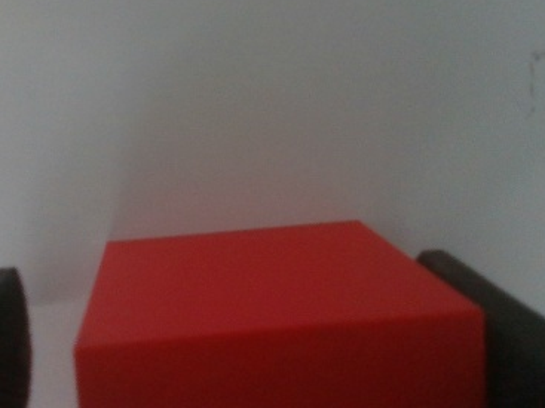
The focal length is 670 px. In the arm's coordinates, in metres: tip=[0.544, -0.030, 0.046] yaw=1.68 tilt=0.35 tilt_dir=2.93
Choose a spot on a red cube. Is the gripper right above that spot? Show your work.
Red cube: pixel (275, 310)
Going straight down, the gripper lands at: (224, 316)
Error right in the image ≈ 0.005 m
Error up in the image ≈ 0.008 m
Image right, in the arm's axes = (cos(yaw), sin(yaw)) = (cos(1.68), sin(1.68)) = (-0.109, 0.994)
Image up, in the arm's axes = (-sin(yaw), cos(yaw)) = (-0.994, -0.109)
Move = error right × image right + error up × image up = 0.005 × (-0.109, 0.994) + 0.008 × (-0.994, -0.109) = (-0.008, 0.004) m
Goal = tip + move = (0.544, -0.030) + (-0.008, 0.004) = (0.536, -0.026) m
Length of the move = √((-0.008)² + 0.004²) = 0.009 m
Lined up (within 0.02 m)? 0.009 < 0.02, so yes
